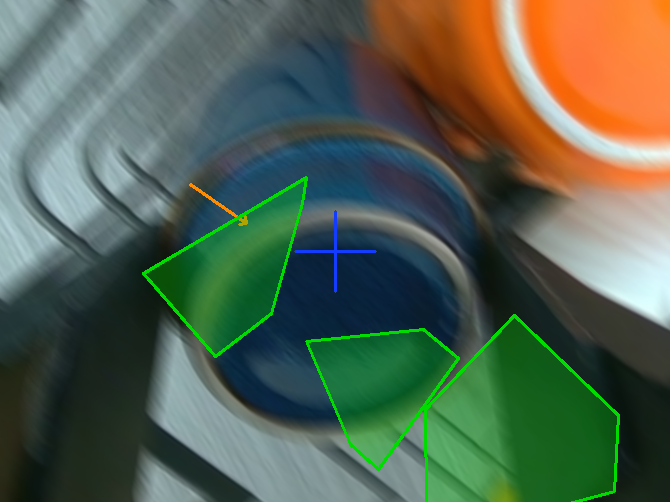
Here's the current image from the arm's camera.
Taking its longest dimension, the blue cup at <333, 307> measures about 8.7 cm.
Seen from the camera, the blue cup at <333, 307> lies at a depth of 12.1 cm.
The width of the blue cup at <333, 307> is 5.9 cm.
